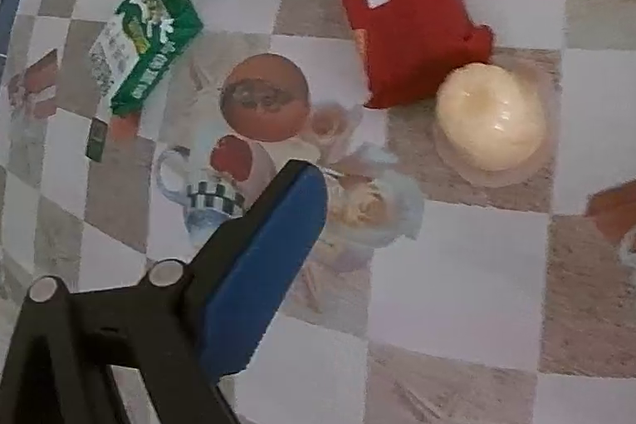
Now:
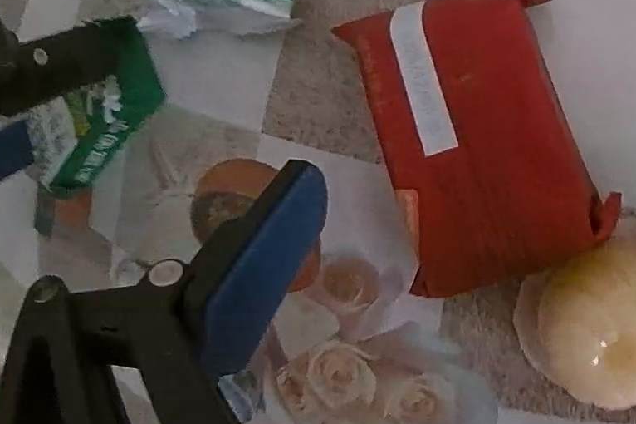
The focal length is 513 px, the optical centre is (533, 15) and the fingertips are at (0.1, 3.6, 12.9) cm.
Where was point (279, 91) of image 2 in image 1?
[284, 5]
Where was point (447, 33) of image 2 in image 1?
out of view
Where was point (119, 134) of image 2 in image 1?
[168, 55]
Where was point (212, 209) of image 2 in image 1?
[235, 93]
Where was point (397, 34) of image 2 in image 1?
out of view
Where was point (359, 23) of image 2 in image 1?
out of view
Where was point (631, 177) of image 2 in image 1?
[505, 29]
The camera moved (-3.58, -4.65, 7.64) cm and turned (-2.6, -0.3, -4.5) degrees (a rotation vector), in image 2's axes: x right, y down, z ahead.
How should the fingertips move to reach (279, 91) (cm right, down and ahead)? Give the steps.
Match in image 1: (284, 5)
Lens distortion: too large to triangulate
Estimated depth ≈ 14.3 cm
Right of the camera ≈ -7.9 cm
Down from the camera ≈ 2.3 cm
From the fingertips = (right, down, depth) - fingertips = (-7.9, 2.3, 14.3) - (0.1, 3.6, 12.9) = (-8.0, -1.3, 1.4) cm
Would closing now pinch that exact spot? no
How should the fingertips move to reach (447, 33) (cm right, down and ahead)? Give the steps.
Match in image 1: out of view, so can't triangulate
Estimated depth ≈ 11.5 cm
Right of the camera = (x - centre x) · depth / focal length = (447 - 533) · 11.5 / 513 = -1.9 cm
Down from the camera = (y - centre y) · depth / focal length = (33 - 15) · 11.5 / 513 = 0.4 cm
From the fingertips = (right, down, depth) - fingertips = (-1.9, 0.4, 11.5) - (0.1, 3.6, 12.9) = (-2.0, -3.2, -1.4) cm
Would closing now pinch that exact spot? no
